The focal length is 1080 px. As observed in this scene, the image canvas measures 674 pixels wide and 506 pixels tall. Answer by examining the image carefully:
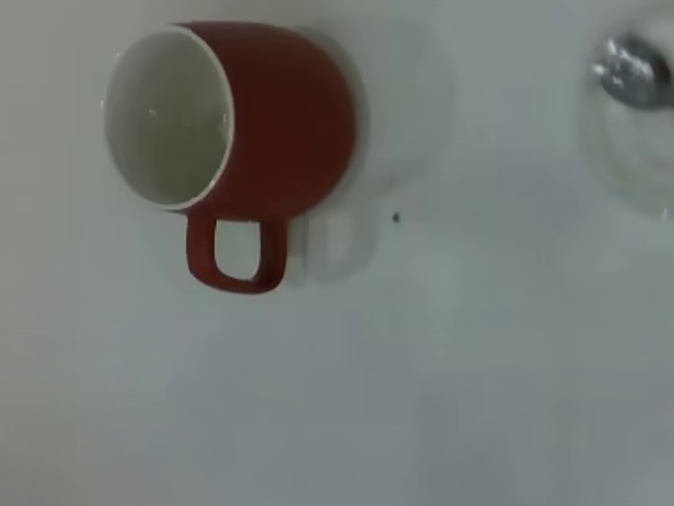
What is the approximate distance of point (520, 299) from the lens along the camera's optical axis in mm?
469

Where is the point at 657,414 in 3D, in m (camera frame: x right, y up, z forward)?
(0.131, -0.066, 0.435)

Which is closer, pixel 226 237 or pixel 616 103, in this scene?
pixel 616 103

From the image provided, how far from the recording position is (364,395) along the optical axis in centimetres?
52.3

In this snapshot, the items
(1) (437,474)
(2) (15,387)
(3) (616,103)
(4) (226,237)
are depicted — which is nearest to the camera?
(3) (616,103)

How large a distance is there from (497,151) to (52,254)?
0.30 m

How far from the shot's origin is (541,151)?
18.07 inches

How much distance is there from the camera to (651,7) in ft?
1.40

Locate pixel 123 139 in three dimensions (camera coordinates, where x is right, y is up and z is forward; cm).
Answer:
(-9.4, 5.0, 48.8)

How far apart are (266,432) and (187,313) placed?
0.263ft

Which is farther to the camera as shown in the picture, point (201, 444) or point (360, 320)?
point (201, 444)

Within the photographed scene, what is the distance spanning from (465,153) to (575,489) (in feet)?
0.51

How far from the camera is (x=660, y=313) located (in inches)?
17.00

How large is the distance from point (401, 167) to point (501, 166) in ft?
0.17

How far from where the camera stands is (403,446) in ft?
1.68

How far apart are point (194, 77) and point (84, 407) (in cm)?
25.2

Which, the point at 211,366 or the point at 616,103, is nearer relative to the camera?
the point at 616,103

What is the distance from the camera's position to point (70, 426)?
25.74 inches

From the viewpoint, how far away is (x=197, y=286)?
0.58 meters

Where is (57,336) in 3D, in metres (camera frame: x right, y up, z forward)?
(-0.165, -0.050, 0.653)

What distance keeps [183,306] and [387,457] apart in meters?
0.15

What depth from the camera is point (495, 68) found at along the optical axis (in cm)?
47.0

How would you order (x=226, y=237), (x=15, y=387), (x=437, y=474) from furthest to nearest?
(x=15, y=387) > (x=226, y=237) > (x=437, y=474)
